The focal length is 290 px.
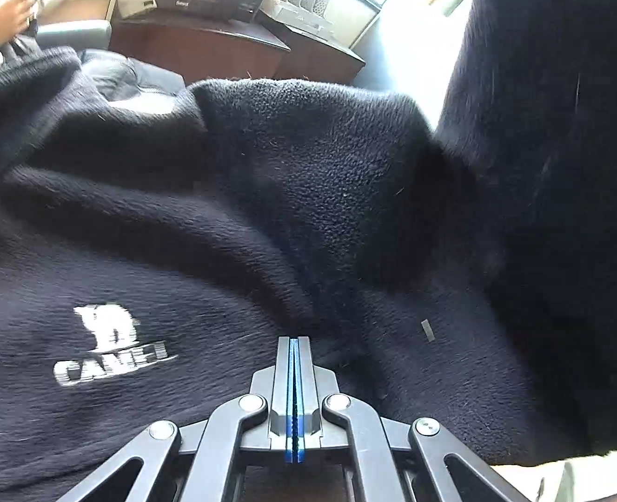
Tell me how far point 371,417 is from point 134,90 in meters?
0.55

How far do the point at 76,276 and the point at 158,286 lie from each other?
33mm

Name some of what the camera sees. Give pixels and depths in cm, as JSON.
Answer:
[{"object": "white animal logo", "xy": [108, 329], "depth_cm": 7.6}, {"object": "fleece", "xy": [259, 226], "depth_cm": 12.2}]

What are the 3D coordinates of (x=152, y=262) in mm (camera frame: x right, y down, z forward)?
(-59, 4, 97)

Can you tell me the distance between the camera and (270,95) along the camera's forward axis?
5.02 inches

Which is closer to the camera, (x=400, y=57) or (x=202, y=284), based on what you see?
(x=202, y=284)

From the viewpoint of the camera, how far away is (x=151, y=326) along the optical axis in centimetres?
8.6

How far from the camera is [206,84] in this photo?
0.12m

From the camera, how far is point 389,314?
0.442ft

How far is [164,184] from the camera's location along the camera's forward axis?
108 mm

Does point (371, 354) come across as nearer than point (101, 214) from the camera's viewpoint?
No

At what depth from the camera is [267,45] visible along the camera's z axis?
0.89 meters

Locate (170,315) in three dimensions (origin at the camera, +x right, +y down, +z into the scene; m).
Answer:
(-0.049, 0.022, 0.092)

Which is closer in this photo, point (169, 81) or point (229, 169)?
point (229, 169)

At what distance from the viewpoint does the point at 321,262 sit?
127mm

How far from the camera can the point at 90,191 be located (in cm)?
8.6

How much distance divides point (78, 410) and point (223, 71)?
115.4cm

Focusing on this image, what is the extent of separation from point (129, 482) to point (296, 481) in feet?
0.21
